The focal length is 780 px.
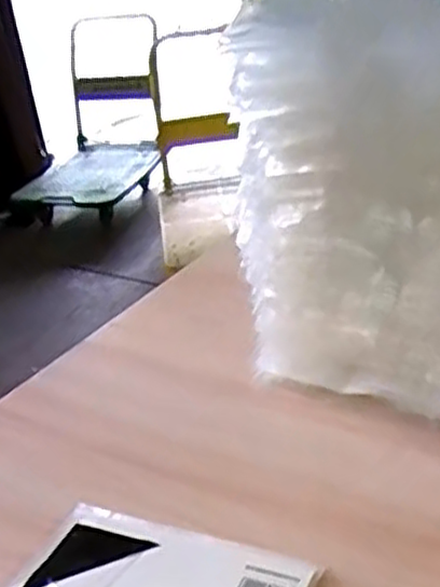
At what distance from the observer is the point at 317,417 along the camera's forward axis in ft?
3.142

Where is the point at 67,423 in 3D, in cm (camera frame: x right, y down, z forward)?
(-19.3, 16.5, 97.1)

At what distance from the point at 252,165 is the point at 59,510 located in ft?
1.453

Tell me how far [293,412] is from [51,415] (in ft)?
1.015

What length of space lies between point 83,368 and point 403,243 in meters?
0.457

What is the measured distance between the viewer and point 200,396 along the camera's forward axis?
39.58 inches

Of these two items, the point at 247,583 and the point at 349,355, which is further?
the point at 349,355

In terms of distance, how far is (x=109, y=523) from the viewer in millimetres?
788

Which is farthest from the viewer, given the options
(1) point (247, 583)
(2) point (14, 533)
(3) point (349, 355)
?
(3) point (349, 355)

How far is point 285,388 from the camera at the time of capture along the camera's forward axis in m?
0.985

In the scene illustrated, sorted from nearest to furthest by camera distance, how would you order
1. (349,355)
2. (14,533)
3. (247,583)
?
(247,583)
(14,533)
(349,355)

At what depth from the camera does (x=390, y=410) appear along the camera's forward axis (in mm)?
925

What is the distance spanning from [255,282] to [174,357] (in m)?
0.164

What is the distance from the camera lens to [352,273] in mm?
888

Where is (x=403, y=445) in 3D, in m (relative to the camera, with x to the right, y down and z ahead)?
(0.215, 0.177, 0.891)

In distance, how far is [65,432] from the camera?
3.144 feet

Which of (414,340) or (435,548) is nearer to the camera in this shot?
(435,548)

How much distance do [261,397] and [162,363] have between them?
14.5cm

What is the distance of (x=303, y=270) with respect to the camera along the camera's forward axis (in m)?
0.918

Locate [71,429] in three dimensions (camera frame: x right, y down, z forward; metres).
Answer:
(-0.186, 0.172, 0.961)

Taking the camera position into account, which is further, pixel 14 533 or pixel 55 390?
pixel 55 390

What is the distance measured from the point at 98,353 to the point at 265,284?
26.1 centimetres

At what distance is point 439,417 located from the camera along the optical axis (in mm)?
892
